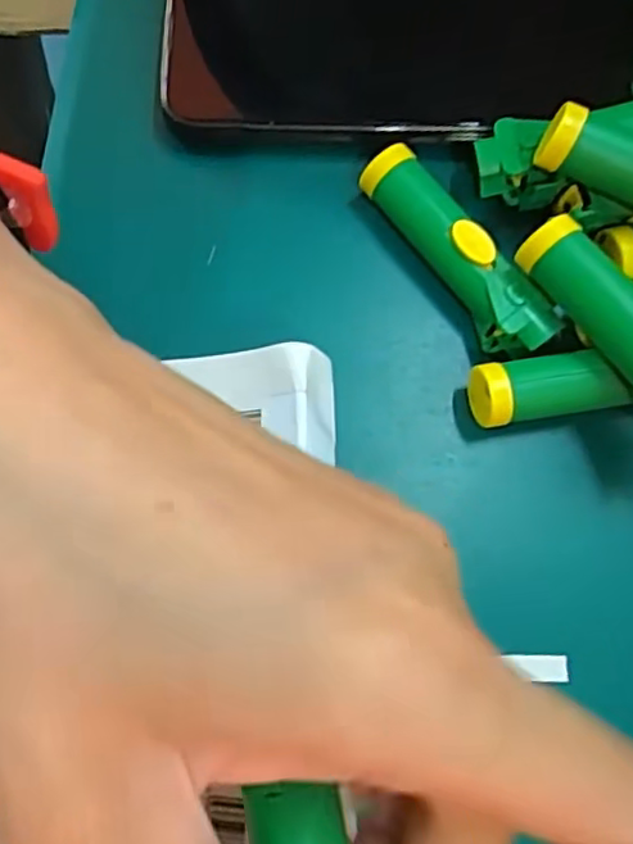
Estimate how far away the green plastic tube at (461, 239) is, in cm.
24.7
